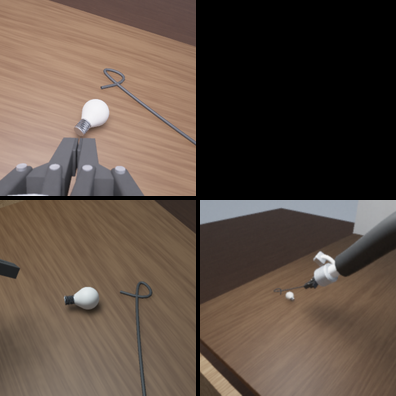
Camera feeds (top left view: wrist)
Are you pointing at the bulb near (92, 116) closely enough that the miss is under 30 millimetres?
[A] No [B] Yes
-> [B] Yes
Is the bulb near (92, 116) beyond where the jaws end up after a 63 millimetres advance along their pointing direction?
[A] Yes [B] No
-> [A] Yes
